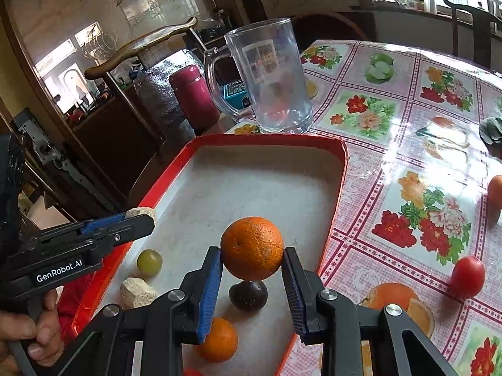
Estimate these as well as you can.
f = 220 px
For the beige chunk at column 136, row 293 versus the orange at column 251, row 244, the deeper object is the beige chunk.
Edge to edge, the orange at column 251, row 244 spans 33 millimetres.
